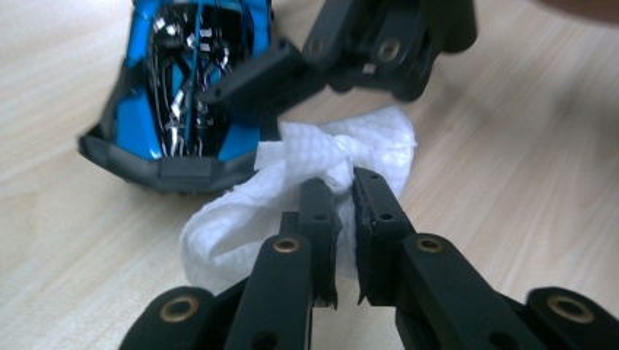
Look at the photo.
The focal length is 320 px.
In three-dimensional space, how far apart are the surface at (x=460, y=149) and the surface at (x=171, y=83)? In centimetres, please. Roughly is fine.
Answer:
15 centimetres
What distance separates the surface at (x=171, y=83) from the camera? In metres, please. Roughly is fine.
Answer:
0.13 metres
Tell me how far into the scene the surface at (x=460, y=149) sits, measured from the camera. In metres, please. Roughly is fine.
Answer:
0.18 metres
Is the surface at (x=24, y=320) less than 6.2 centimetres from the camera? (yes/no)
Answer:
no
